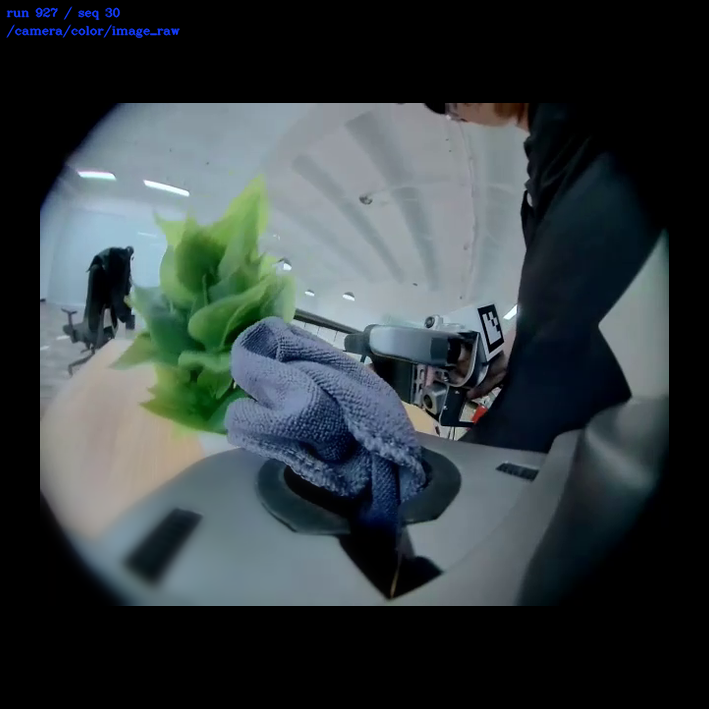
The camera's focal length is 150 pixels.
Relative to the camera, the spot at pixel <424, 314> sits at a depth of 17 ft.
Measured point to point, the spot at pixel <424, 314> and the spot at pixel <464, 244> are 10 ft apart.
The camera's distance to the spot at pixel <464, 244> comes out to 7 ft.
